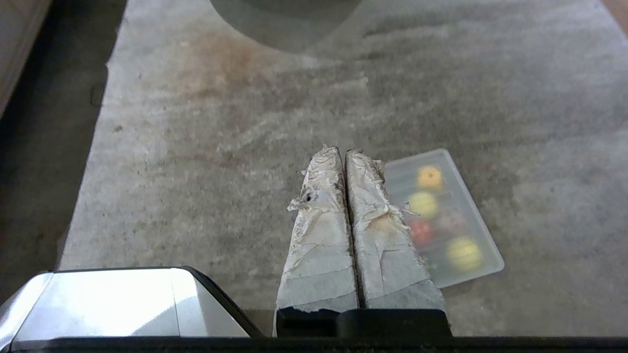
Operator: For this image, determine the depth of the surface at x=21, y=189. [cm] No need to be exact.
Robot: Roughly 83cm.
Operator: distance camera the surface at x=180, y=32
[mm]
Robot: About 1041mm from the camera.
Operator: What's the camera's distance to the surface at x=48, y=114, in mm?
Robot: That's 934mm.
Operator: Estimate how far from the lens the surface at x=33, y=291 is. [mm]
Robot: Depth: 457mm.
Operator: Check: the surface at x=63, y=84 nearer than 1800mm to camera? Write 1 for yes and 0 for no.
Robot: 1
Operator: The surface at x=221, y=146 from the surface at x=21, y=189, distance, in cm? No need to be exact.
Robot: About 54cm.
